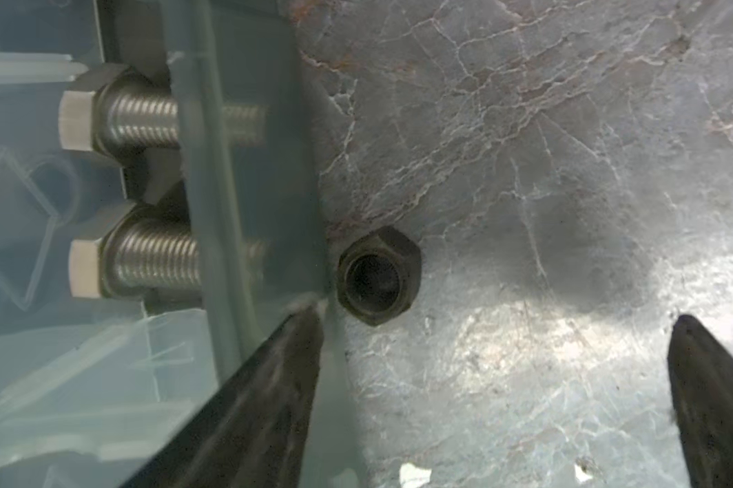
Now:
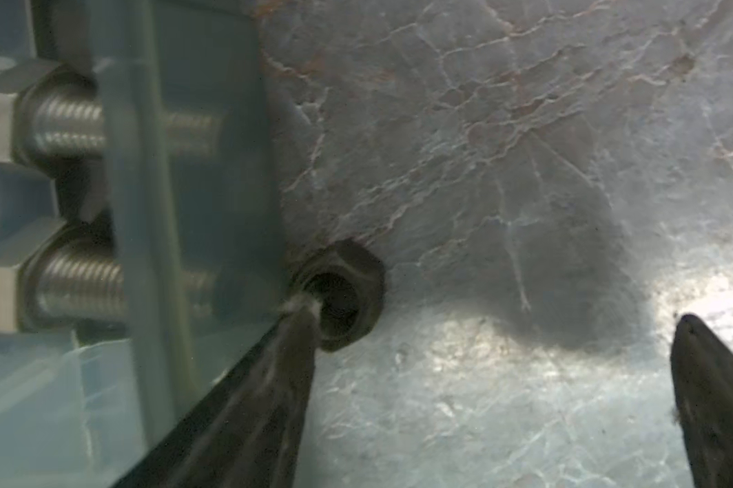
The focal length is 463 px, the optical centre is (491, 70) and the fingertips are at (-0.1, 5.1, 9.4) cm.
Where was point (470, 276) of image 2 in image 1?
[490, 246]
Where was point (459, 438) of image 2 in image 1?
[485, 396]
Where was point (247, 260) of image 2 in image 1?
[291, 236]
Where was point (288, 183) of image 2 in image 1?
[325, 167]
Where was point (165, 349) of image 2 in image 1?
[231, 309]
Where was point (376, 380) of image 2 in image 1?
[408, 343]
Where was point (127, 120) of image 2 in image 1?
[192, 103]
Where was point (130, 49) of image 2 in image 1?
[195, 45]
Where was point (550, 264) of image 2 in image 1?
[563, 234]
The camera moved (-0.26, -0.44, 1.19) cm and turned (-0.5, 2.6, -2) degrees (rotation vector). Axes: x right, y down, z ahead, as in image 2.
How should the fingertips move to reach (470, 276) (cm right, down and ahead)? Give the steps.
In image 1: (490, 246)
Lens distortion: small
With the camera's turn undone = (490, 246) rotated by (0.5, -2.6, 2) degrees = (463, 241)
Disparity in y = 241 - 276 = -35 px
Pixels from centre = 241 - 70 = 171 px
Depth = (focal length * move down - pixels from centre * move ahead) / disparity = (463 * (-0.44) - 171 * 1.19) / (-35) = (-203.72 - 203.49) / (-35) = -407.21 / (-35) = 11.6 cm
Right of the camera ≈ -0.5 cm
Down from the camera ≈ 4.8 cm
From the fingertips = (right, down, depth) - fingertips = (-0.5, 4.8, 11.6) - (-0.1, 5.1, 9.4) = (-0.4, -0.3, 2.2) cm
Between the fingers? no
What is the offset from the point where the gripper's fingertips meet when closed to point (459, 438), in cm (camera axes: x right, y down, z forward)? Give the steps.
In image 1: (485, 396)
Lens distortion: small
With the camera's turn undone = (485, 396) rotated by (0.5, -2.6, 2) degrees = (453, 390)
Disparity in y = 390 - 438 = -48 px
Pixels from centre = 390 - 70 = 320 px
Depth = (focal length * move down - pixels from centre * move ahead) / disparity = (463 * (-0.44) - 320 * 1.19) / (-48) = (-203.72 - 380.8) / (-48) = -584.52 / (-48) = 12.2 cm
Right of the camera ≈ -0.9 cm
Down from the camera ≈ 9.1 cm
From the fingertips = (right, down, depth) - fingertips = (-0.9, 9.1, 12.2) - (-0.1, 5.1, 9.4) = (-0.8, 4.0, 2.8) cm
Between the fingers? no
